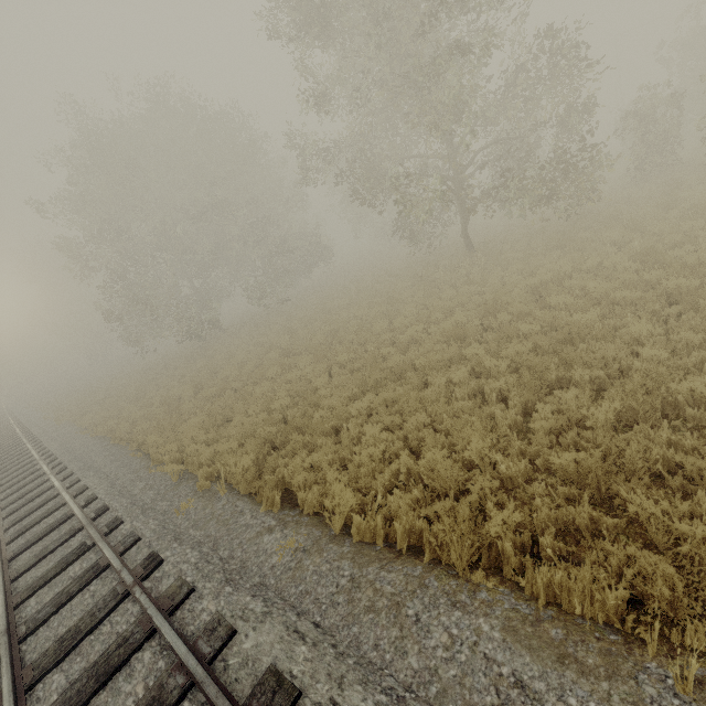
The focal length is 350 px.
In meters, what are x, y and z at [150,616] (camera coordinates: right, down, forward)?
(-2.63, 3.42, 4.59)

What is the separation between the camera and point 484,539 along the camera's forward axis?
4406mm

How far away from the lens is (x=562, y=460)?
4.64 meters

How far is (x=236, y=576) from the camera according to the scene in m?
5.04

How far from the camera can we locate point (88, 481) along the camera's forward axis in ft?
34.8

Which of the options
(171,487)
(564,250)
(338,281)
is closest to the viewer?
(171,487)

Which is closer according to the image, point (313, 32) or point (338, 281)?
point (313, 32)

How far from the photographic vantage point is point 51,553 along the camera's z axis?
7.59m

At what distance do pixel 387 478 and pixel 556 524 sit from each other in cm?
258

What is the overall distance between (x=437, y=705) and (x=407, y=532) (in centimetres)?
199

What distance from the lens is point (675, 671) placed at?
259 centimetres

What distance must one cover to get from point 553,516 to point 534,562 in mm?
587

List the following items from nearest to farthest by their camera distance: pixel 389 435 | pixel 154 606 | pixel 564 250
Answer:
pixel 154 606
pixel 389 435
pixel 564 250

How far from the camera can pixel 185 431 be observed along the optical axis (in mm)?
11156

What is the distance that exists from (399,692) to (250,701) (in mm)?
1449

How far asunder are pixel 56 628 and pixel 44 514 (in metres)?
5.50

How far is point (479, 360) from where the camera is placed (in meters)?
8.09

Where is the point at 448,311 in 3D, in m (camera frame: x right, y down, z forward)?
(3.32, -1.44, 12.27)

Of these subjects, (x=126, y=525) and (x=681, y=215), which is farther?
(x=681, y=215)

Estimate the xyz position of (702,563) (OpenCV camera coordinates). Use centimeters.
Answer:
(328, 197, 331)

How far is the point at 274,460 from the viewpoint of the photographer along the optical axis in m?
8.40

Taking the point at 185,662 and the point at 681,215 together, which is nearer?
the point at 185,662

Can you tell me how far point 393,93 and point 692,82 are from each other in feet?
78.2
